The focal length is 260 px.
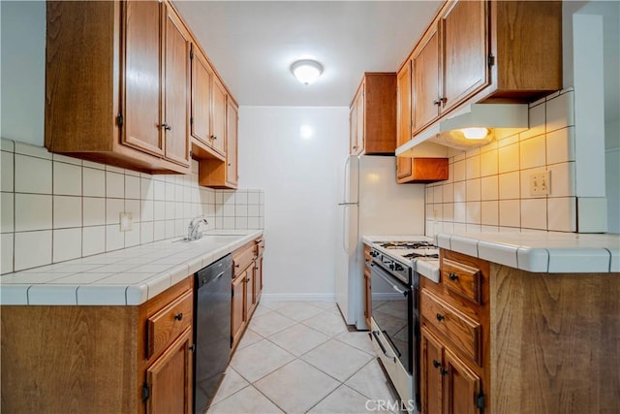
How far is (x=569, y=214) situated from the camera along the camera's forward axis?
1.10 metres

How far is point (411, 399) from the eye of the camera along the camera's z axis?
1307mm

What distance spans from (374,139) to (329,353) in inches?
72.8

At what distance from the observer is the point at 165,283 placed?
3.06 ft

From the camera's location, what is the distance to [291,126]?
3.17m

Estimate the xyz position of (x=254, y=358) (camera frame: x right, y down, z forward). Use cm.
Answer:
(-42, 114, 197)

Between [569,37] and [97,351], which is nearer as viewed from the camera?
[97,351]

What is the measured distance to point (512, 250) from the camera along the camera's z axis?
0.72 m

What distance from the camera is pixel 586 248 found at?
2.29 feet

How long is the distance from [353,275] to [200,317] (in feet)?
4.86

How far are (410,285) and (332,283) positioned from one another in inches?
75.1

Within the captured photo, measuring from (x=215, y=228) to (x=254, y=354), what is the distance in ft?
4.93

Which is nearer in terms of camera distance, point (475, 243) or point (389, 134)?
point (475, 243)

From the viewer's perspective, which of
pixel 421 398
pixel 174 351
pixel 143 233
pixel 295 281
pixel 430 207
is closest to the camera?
pixel 174 351

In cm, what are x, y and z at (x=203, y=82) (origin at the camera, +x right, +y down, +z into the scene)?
(-83, -97, 205)

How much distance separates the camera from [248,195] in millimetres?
3119

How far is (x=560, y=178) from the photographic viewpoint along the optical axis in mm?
1132

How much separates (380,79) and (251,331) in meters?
2.58

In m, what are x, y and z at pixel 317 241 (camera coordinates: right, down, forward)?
(0.09, 0.42, 3.16)

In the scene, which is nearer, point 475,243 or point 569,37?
point 475,243

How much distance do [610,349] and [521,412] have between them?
32 cm

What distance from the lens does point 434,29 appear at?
1665 millimetres

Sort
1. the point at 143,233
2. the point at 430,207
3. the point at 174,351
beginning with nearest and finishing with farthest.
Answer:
the point at 174,351 → the point at 143,233 → the point at 430,207
